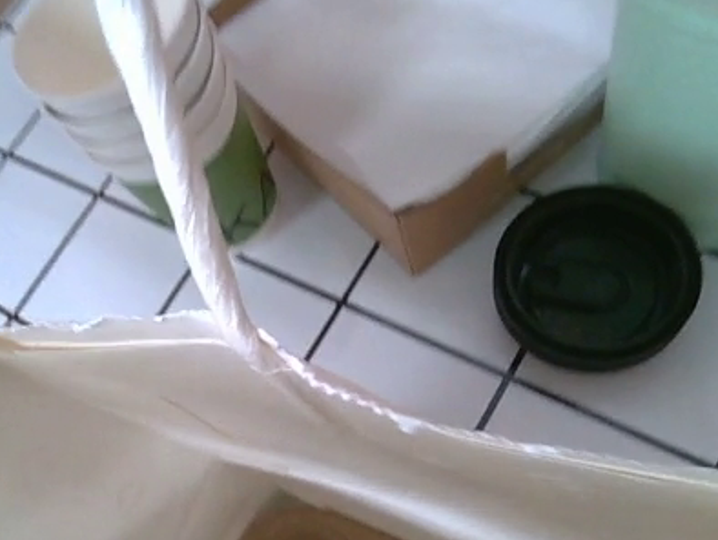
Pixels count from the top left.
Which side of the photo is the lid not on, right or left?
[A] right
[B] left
[B] left
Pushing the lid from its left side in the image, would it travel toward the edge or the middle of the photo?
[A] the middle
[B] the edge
[B] the edge
